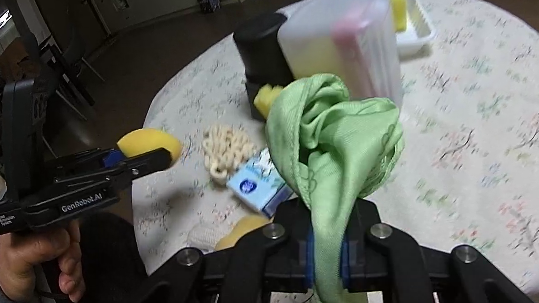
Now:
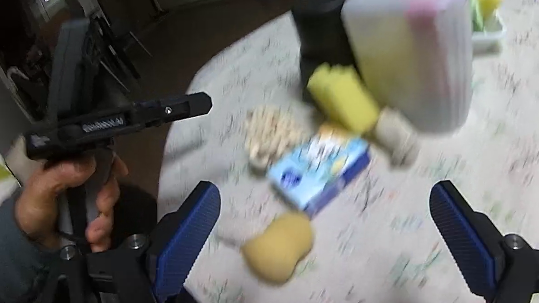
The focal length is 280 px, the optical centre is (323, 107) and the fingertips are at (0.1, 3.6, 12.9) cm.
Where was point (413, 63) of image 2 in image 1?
[343, 77]
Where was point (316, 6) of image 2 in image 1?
[255, 31]
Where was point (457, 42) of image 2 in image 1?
[379, 56]
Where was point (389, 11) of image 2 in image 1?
[318, 33]
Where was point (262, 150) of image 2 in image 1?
[220, 165]
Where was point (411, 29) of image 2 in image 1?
[338, 48]
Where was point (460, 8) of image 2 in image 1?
[379, 25]
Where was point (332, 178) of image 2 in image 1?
[283, 182]
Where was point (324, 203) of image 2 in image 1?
[278, 203]
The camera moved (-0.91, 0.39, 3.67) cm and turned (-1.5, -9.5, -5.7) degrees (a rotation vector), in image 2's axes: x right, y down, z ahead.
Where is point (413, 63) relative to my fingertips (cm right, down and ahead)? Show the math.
In image 1: (343, 77)
Lens distortion: too large to triangulate
Estimated depth: about 20.9 cm
Right of the camera: about 7.0 cm
Down from the camera: about -3.4 cm
Offset = (right, down, depth) - fingertips = (7.0, -3.4, 20.9) - (0.1, 3.6, 12.9) = (6.9, -7.0, 8.0) cm
Is that point where the fingertips would close? no
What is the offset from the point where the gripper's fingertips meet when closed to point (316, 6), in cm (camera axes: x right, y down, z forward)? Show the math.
In image 1: (255, 31)
Lens distortion: too large to triangulate
Estimated depth: about 26.1 cm
Right of the camera: about -0.8 cm
Down from the camera: about -9.9 cm
Offset = (right, down, depth) - fingertips = (-0.8, -9.9, 26.1) - (0.1, 3.6, 12.9) = (-0.9, -13.5, 13.2) cm
Is that point where the fingertips would close? no
